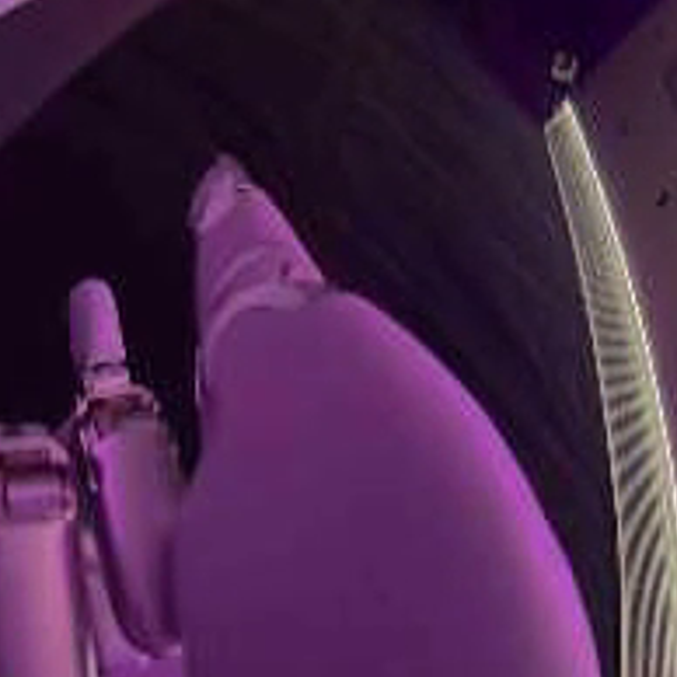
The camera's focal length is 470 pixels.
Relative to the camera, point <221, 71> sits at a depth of 1.073 m.
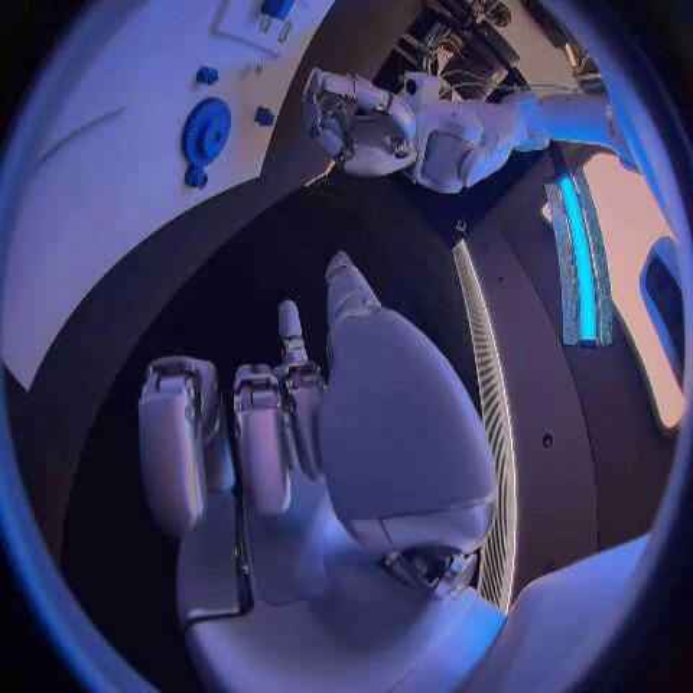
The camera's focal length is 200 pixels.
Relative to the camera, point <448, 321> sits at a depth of 1.435 m.
